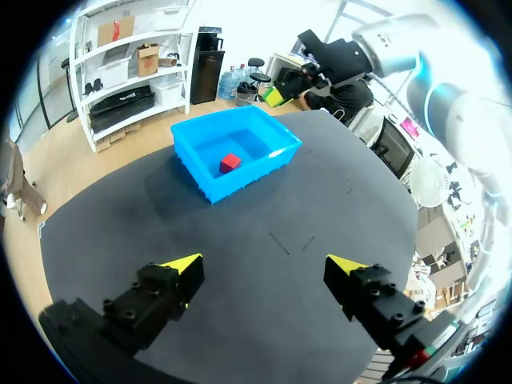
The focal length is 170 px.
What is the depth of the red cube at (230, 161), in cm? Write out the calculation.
Actual size ≈ 4.2 cm
Opposite edges: (221, 171), (236, 156)
Size in the image = √((236 - 221)² + (171 - 156)²) = 21 px
Depth = focal length · actual size / size in the image = 170 · 4.2 / 21 = 34.0 cm
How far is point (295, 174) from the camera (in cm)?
39.3
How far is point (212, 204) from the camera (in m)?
0.29
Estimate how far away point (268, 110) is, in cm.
203.8
